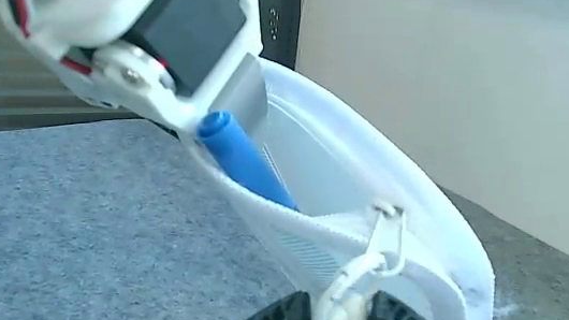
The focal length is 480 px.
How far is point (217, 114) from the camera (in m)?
0.138
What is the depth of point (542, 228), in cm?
51.6
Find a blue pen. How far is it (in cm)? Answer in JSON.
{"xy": [243, 158], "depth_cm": 14.5}
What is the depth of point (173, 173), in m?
0.495
